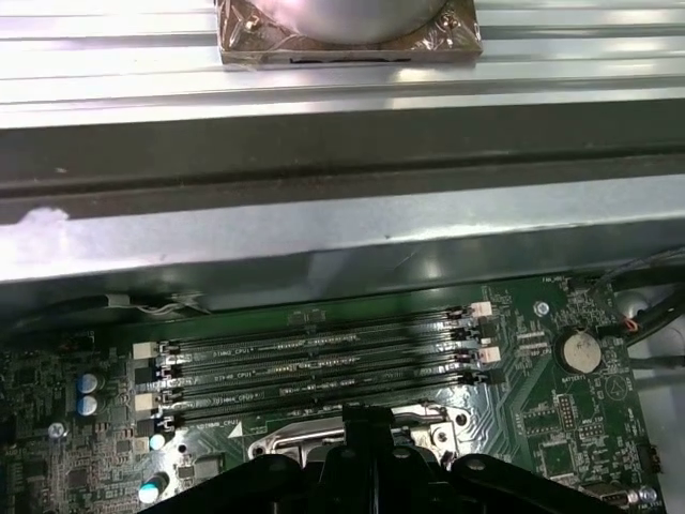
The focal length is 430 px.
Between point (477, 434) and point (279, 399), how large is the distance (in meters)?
0.096

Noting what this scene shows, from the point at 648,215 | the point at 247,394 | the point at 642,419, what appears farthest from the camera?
the point at 642,419

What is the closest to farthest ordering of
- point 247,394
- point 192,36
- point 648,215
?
1. point 648,215
2. point 247,394
3. point 192,36

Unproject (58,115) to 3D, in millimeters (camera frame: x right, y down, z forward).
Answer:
(-157, -83, 234)

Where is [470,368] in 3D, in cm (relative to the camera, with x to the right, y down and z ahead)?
(6.1, 5.0, 20.0)

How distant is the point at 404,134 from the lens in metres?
0.058

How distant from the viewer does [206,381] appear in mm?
189

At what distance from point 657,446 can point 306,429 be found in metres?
0.191

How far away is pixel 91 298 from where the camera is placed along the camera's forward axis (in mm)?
141

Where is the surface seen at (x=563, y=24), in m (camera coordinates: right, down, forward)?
(0.153, -0.164, 0.287)

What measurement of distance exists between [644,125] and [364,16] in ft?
0.692

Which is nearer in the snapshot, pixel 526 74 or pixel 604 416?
pixel 604 416

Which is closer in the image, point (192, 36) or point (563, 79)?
point (192, 36)

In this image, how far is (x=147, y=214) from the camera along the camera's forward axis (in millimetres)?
52

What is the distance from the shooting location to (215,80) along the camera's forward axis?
0.819ft

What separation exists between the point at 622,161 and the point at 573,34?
290 mm

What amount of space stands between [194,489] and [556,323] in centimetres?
19.1

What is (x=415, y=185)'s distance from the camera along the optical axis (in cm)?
5.8

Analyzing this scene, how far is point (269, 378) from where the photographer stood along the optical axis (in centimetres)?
19.3

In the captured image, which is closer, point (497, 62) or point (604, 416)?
point (604, 416)

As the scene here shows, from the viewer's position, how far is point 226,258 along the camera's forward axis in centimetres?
5.3

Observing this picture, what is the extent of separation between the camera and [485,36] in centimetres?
27.7
